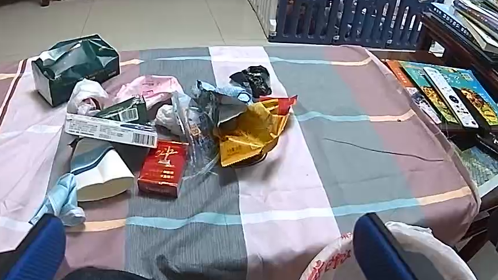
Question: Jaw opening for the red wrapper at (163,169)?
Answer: 5.8 centimeters

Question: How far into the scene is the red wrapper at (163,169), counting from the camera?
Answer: 48.9 centimeters

